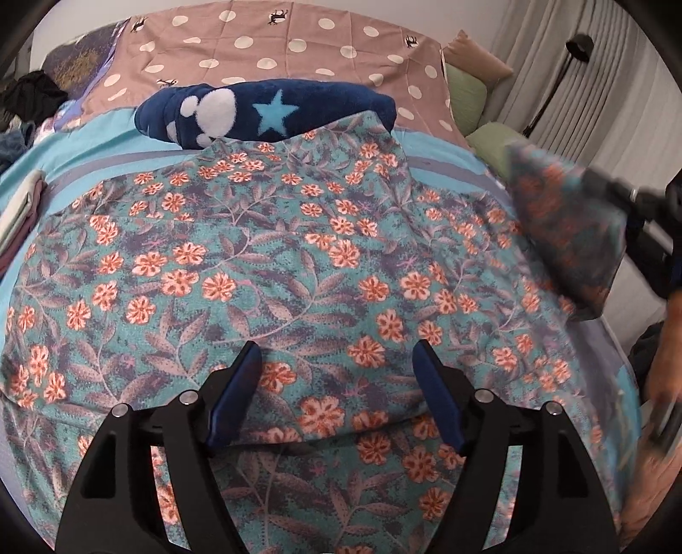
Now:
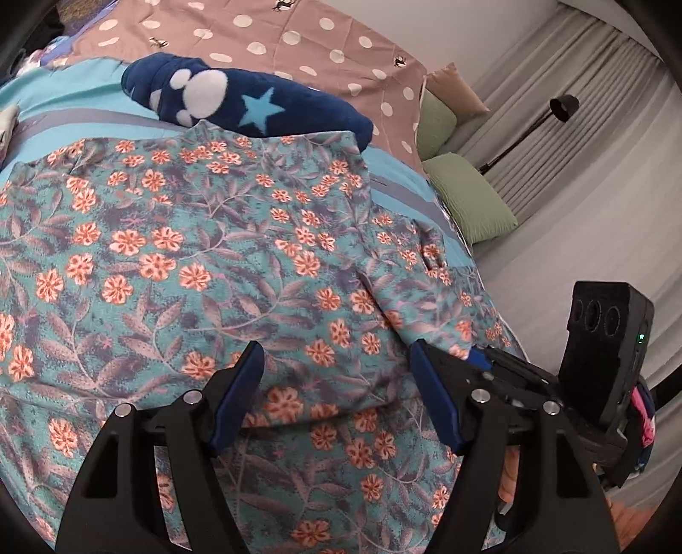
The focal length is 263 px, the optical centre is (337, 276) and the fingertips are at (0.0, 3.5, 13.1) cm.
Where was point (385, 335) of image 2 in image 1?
[446, 321]
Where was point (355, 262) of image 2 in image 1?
[401, 243]
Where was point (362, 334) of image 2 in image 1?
[418, 324]
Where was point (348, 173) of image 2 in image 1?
[380, 154]
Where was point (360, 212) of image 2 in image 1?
[402, 191]
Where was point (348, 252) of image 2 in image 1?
[392, 233]
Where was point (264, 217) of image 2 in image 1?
[294, 214]
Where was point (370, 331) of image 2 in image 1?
[427, 319]
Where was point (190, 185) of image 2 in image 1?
[211, 199]
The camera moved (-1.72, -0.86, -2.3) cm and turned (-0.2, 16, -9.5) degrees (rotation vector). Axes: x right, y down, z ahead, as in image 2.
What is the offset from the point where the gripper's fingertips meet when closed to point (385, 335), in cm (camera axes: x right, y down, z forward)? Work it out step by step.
Match in image 1: (446, 321)
Lens distortion: too large to triangulate
Depth ≈ 18.3 cm
Right of the camera ≈ 3.5 cm
Down from the camera ≈ 4.2 cm
From the fingertips = (right, down, depth) − fingertips = (3.5, 4.2, 18.3) − (0.0, 3.5, 13.1) = (3.5, 0.7, 5.2) cm
Between the fingers? no
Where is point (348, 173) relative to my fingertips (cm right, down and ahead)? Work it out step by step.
Match in image 1: (380, 154)
Lens distortion: too large to triangulate
Depth ≈ 27.5 cm
Right of the camera ≈ 1.2 cm
Down from the camera ≈ -11.4 cm
From the fingertips = (right, down, depth) − fingertips = (1.2, -11.4, 27.5) − (0.0, 3.5, 13.1) = (1.2, -14.9, 14.4) cm
Between the fingers? no
